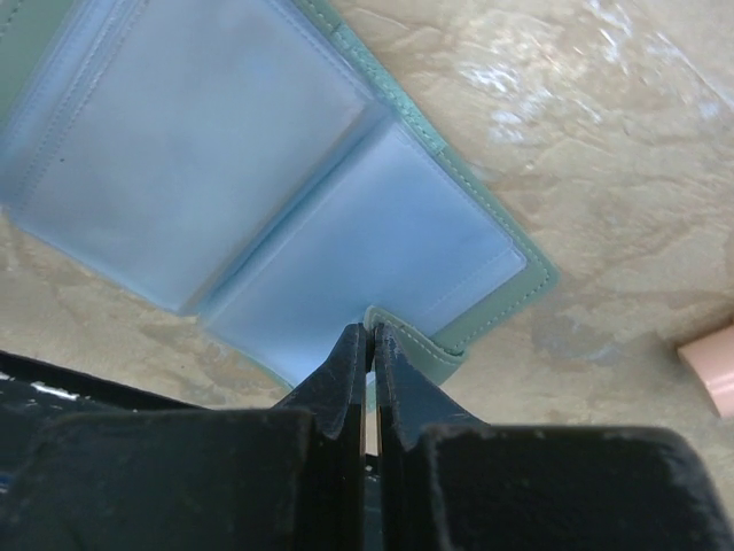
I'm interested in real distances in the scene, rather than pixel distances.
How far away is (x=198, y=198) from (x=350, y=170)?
0.165ft

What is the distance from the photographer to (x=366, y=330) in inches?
5.56

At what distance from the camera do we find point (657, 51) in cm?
11.9

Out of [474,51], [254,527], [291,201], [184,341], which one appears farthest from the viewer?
[184,341]

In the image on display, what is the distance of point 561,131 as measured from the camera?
12.9 centimetres

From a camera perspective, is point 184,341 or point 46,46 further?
point 184,341

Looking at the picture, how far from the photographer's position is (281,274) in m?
0.156

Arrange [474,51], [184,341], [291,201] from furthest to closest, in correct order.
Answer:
[184,341]
[291,201]
[474,51]

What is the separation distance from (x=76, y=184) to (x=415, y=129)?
4.35 inches

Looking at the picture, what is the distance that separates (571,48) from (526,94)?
16 millimetres

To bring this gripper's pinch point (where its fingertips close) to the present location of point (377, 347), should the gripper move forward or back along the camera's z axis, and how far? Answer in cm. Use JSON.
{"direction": "back", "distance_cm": 2.6}

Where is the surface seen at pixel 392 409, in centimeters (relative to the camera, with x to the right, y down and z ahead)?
(0.3, 2.3, 8.1)

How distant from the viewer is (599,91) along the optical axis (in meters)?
0.124

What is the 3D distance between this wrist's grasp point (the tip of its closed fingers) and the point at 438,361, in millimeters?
29

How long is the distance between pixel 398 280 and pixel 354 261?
16 mm

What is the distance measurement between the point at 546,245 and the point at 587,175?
0.024 meters

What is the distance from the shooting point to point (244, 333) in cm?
16.7

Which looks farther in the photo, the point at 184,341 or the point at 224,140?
the point at 184,341

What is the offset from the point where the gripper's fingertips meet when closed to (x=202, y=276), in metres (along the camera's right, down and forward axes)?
(-0.060, -0.020, 0.010)

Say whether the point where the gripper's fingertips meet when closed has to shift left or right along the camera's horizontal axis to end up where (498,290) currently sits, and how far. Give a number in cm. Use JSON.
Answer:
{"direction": "right", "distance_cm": 4.3}

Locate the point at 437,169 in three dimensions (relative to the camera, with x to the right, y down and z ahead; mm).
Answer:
(18, -34, 135)

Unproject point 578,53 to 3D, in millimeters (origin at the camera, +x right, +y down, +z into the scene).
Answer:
(55, -62, 120)

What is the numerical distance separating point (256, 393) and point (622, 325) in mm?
138

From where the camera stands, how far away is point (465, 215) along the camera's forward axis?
0.141 m

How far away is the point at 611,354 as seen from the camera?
16.2 cm

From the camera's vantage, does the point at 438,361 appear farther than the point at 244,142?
Yes

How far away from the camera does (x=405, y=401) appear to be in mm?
85
